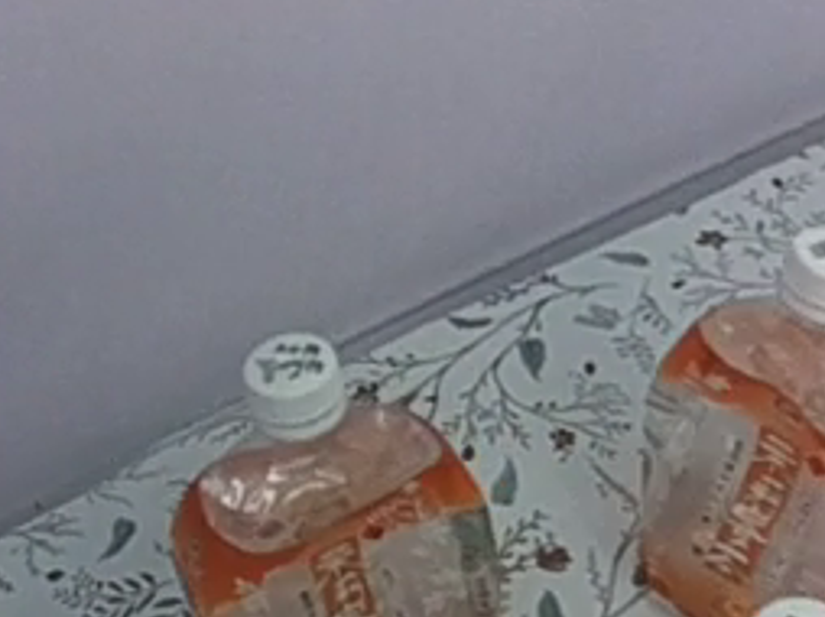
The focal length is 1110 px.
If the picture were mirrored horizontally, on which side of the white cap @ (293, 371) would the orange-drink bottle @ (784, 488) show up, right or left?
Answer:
left
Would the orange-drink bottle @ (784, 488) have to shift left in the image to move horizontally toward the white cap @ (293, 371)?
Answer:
yes
